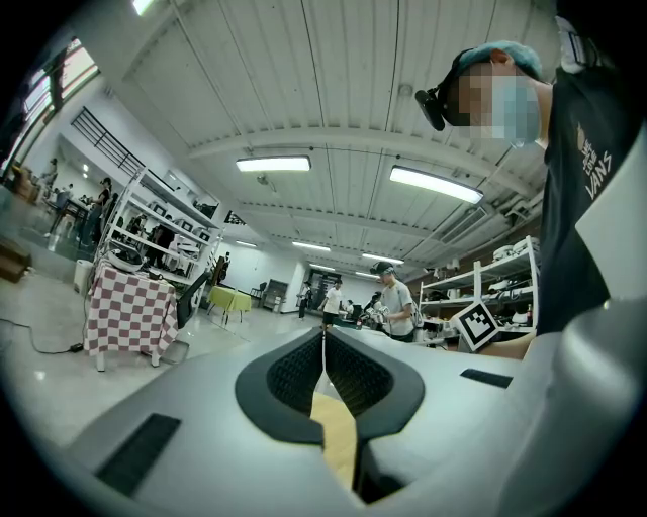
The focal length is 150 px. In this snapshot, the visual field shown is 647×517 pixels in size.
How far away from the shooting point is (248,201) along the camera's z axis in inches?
149.66

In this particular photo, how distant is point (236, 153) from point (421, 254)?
5.302 meters

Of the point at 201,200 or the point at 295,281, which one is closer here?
the point at 295,281

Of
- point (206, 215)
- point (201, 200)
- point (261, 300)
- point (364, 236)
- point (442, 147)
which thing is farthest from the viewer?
point (201, 200)

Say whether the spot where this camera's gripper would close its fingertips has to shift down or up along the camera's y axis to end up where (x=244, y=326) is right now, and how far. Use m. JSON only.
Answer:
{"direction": "down", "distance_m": 1.514}

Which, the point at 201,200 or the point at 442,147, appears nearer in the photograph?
the point at 442,147

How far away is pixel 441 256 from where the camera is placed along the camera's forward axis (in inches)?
156.54

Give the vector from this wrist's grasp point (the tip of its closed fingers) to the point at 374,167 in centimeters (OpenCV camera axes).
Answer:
(72.2, -136.2, 189.9)

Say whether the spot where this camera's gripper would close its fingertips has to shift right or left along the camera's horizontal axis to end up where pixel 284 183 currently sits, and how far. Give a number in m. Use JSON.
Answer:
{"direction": "left", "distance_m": 0.819}

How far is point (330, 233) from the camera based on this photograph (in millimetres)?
4541

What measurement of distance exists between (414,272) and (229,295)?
5508 millimetres

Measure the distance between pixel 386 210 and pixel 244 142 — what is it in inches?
109.08

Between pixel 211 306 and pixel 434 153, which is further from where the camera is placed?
pixel 211 306

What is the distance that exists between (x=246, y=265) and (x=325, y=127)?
489.2 cm

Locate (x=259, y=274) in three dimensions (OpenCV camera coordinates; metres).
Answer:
(-2.275, 0.646, 5.021)

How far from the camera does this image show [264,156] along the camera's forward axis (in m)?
2.216

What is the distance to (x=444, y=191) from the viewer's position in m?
1.570

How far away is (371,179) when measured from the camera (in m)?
2.257

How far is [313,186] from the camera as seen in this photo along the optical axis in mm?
2774

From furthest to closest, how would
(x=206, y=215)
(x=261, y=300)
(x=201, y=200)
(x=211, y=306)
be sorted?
(x=201, y=200) > (x=261, y=300) > (x=211, y=306) > (x=206, y=215)

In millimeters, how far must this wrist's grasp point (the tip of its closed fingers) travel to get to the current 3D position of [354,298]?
5276

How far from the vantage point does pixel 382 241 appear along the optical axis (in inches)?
164.75

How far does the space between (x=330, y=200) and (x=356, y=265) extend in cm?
274.5

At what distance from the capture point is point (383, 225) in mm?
3288

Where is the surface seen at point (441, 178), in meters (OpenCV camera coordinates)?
(1.371, -0.916, 1.430)

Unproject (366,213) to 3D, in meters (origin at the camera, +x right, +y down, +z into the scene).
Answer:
(0.905, -0.921, 3.205)

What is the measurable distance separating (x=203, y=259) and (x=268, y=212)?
6.414 feet
